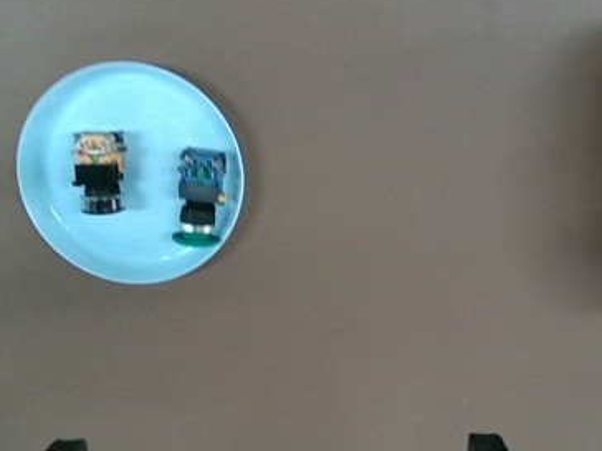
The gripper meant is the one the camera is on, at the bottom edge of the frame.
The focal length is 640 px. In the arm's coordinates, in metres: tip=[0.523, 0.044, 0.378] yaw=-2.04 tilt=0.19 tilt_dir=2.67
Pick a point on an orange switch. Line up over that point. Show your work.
Orange switch: at (100, 169)
Where the gripper would land: (309, 155)
Gap right in the picture ≈ -0.167 m
Gap up in the picture ≈ -0.002 m
Picture right, in the arm's axes = (cos(yaw), sin(yaw)) = (cos(-2.04), sin(-2.04)) = (-0.452, -0.892)
Picture up, in the arm's axes = (-sin(yaw), cos(yaw)) = (0.892, -0.452)
Move = gap right · picture right + gap up · picture up = -0.167 · (-0.452, -0.892) + (-0.002) · (0.892, -0.452) = (0.074, 0.150) m
Target = tip + move = (0.523, 0.044) + (0.074, 0.150) = (0.597, 0.194) m
Distance to move = √(0.074² + 0.150²) = 0.167 m
Lined up to begin with (within 0.02 m)? 0.167 ≥ 0.02, so no
